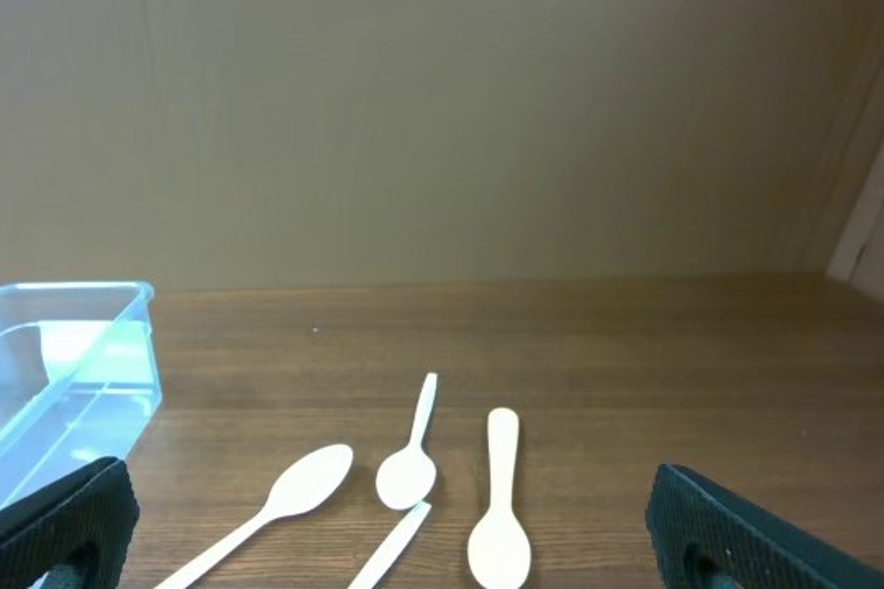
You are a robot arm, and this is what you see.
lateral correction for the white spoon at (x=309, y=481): left
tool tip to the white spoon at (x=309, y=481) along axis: 191 mm
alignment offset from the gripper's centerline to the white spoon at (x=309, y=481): left by 54 mm / down by 185 mm
